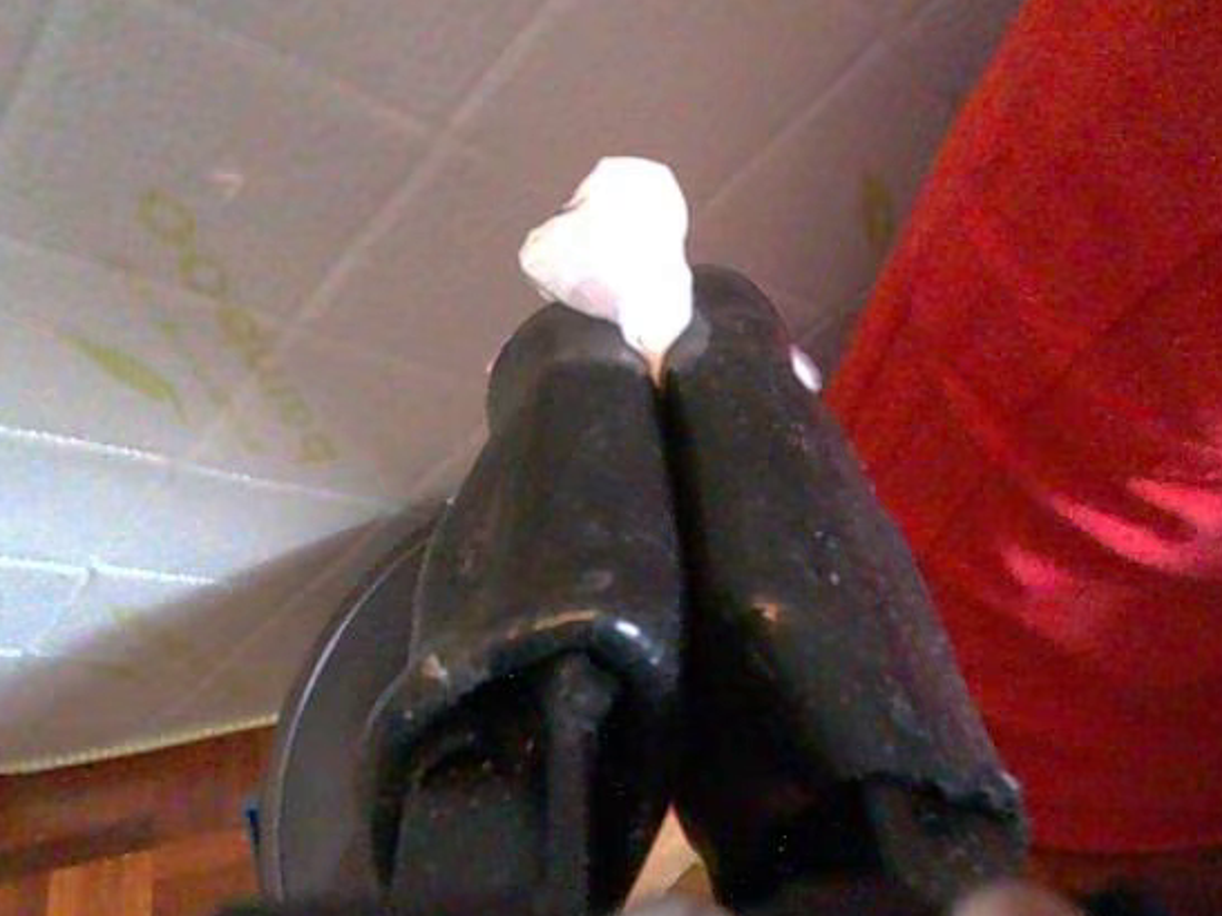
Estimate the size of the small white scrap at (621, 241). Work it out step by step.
Actual size ~ 1.4 cm
Edges: (565, 205), (692, 288)
Size in the image = sqrt((692 - 565)**2 + (288 - 205)**2) = 152 px
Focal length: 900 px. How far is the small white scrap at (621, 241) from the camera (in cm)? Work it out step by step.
Depth = focal length * actual size / size in the image = 900 * 1.4 / 152 = 8.3 cm
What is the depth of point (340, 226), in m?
0.309
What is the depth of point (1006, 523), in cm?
30.2
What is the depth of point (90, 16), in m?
0.235
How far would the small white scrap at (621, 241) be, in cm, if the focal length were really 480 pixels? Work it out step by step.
Depth = focal length * actual size / size in the image = 480 * 1.4 / 152 = 4.4 cm
